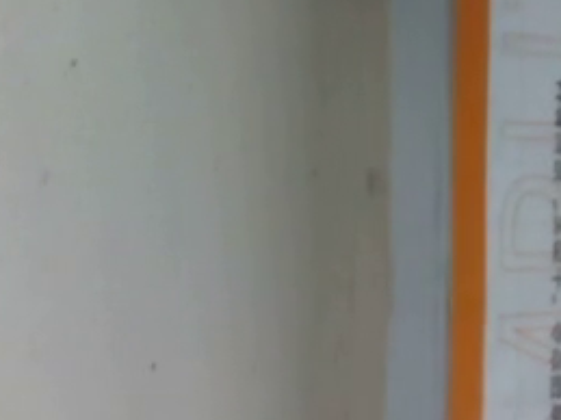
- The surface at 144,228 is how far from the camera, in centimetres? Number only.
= 23.5
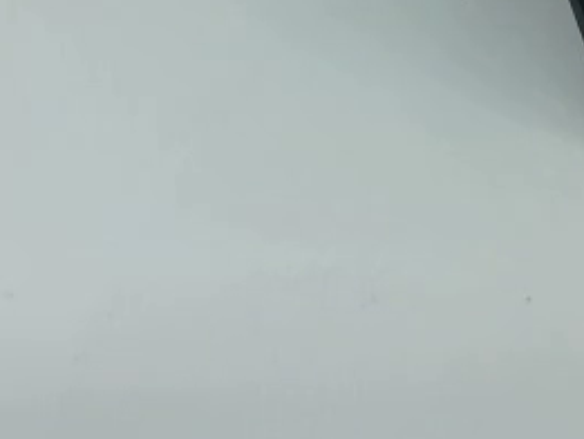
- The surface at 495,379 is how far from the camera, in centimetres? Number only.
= 33.2
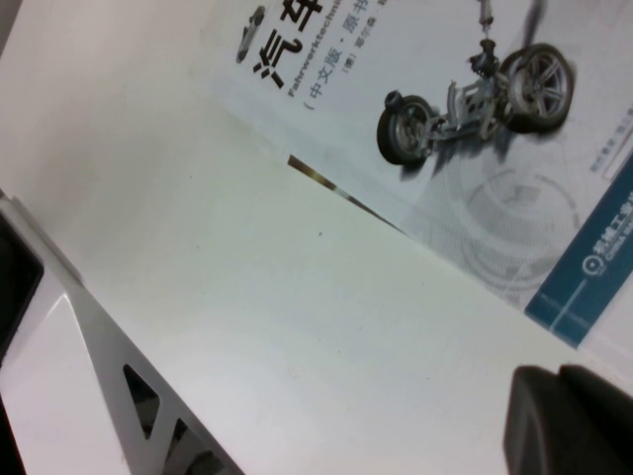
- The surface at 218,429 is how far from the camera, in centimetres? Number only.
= 32.3
